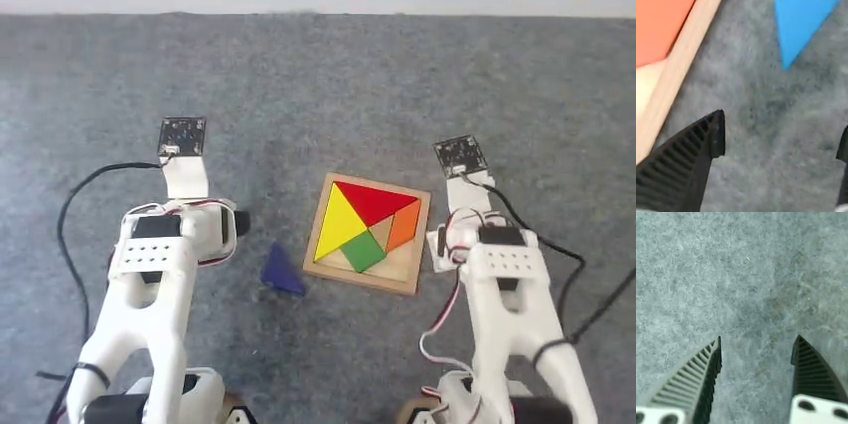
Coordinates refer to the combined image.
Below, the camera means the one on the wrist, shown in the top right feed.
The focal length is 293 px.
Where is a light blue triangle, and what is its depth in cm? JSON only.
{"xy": [803, 22], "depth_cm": 14.3}
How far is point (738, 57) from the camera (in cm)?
14.9
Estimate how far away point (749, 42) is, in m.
0.149
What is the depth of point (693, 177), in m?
0.092
